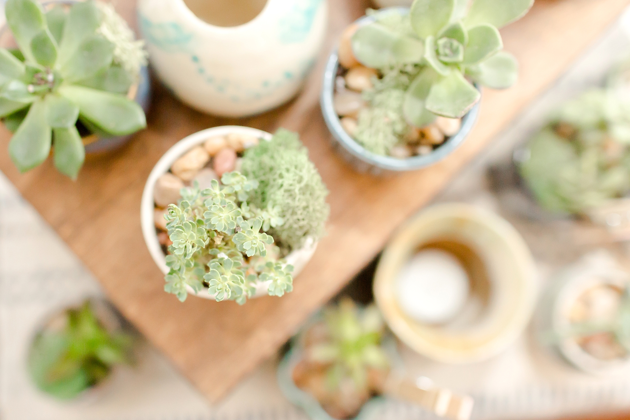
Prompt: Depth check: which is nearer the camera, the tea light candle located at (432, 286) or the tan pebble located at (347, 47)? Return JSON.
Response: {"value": "tan pebble"}

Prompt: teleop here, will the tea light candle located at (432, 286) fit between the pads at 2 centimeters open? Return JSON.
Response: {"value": false}

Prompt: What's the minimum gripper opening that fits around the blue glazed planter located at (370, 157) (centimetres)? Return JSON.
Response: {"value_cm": 6.6}

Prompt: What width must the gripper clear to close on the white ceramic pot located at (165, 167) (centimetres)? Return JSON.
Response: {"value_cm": 6.6}

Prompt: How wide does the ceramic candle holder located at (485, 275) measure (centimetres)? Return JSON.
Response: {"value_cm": 8.4}

